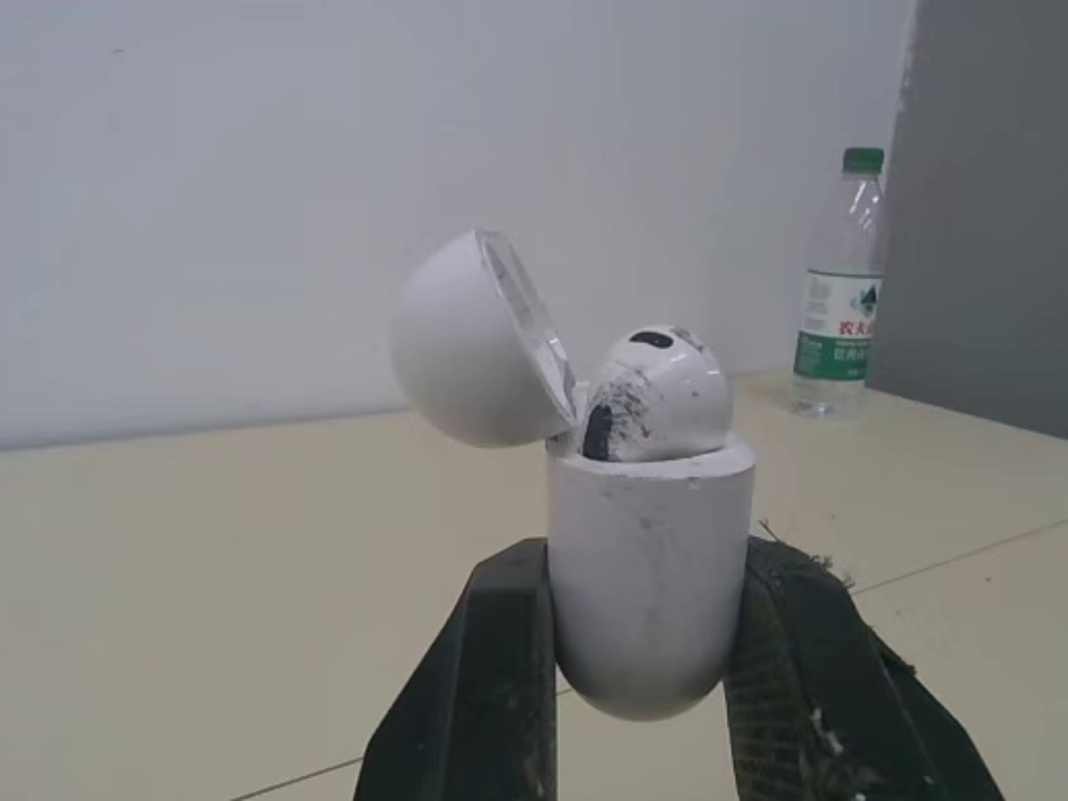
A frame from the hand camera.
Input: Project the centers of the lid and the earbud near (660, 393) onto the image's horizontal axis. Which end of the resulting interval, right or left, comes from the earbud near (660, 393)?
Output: right
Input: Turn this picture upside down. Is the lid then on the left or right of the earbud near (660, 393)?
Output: right
